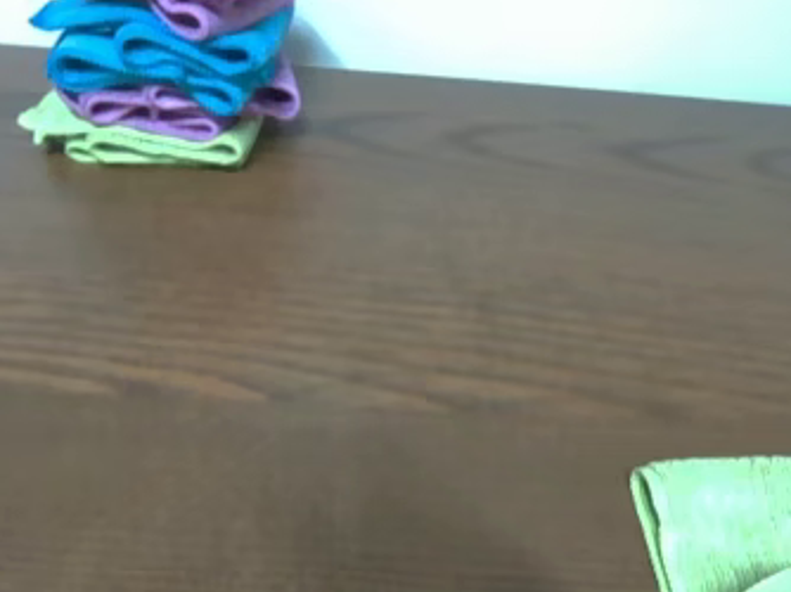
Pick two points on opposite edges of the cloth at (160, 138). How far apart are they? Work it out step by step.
Physical size ≈ 13.8 cm
Edge pixels: (17, 121), (250, 149)
Size in pixels = √((250 - 17)² + (149 - 121)²) = 235 px
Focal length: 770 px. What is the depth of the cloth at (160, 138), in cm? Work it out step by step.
Depth = focal length · physical size / size in pixels = 770 · 13.8 / 235 = 45.2 cm
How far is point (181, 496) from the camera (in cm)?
28.2
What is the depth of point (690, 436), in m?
0.325
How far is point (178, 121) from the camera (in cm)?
43.1
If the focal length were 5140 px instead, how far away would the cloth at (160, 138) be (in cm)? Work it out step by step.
Depth = focal length · physical size / size in pixels = 5140 · 13.8 / 235 = 301.8 cm
